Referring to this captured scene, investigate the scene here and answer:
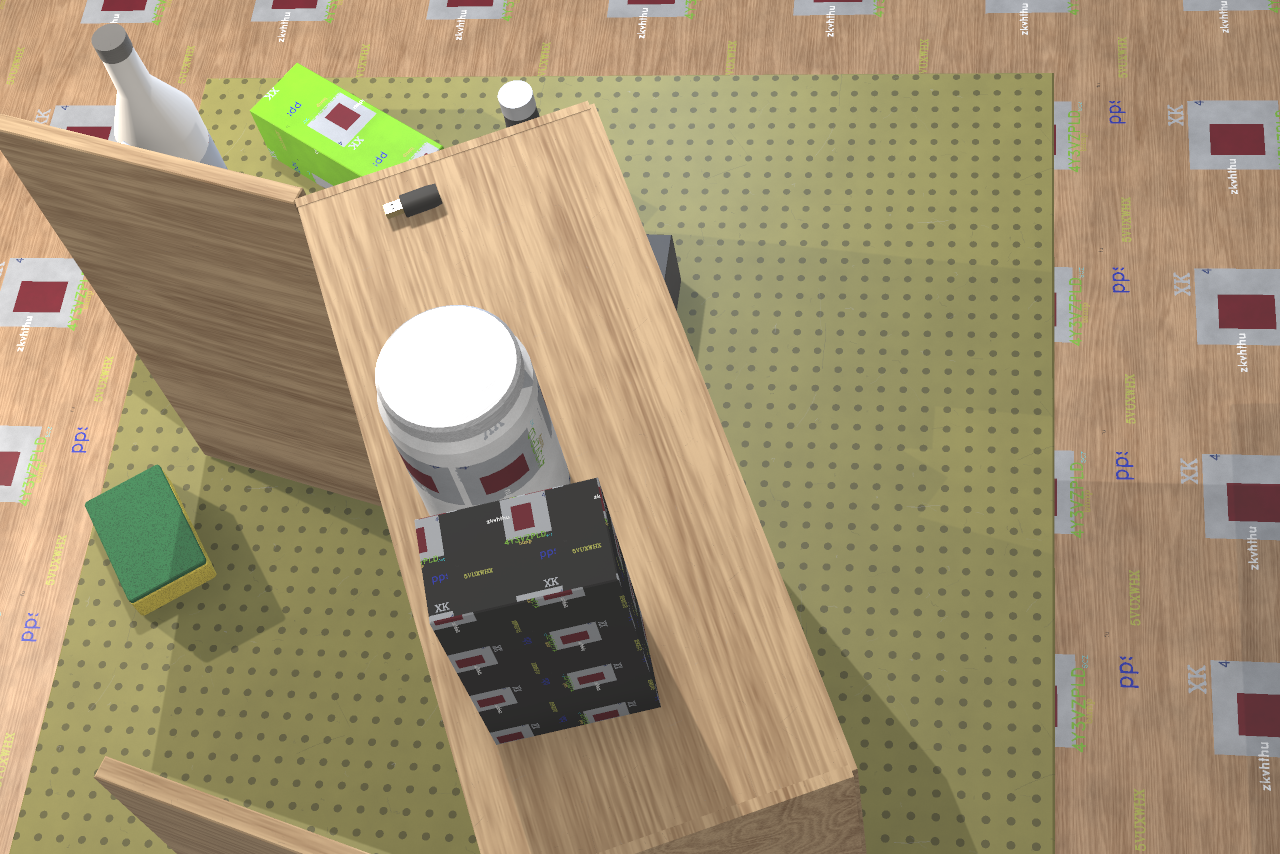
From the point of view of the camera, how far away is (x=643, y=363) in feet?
4.056

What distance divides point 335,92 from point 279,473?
1.267 ft

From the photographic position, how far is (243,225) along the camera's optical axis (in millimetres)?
1389

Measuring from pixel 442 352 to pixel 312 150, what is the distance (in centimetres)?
87.5

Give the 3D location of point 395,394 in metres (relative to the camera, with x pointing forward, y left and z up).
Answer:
(1.066, 0.131, 0.017)

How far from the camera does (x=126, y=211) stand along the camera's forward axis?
143.8cm

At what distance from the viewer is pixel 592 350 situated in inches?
49.04

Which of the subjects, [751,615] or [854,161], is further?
[854,161]

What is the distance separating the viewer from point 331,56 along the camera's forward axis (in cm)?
299.6

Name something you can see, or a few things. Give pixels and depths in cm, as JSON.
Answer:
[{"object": "jar", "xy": [466, 410], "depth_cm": 105.5}, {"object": "box", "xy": [332, 130], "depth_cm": 189.7}]

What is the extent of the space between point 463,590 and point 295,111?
3.397ft

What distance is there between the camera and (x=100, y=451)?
8.870ft

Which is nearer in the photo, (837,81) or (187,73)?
(837,81)

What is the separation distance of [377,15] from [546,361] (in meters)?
1.902

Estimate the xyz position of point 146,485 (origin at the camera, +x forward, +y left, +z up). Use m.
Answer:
(1.777, 0.440, -0.052)

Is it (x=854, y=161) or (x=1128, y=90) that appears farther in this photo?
(x=1128, y=90)

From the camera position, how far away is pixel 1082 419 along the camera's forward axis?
8.308 ft

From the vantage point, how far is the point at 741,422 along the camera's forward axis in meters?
1.768
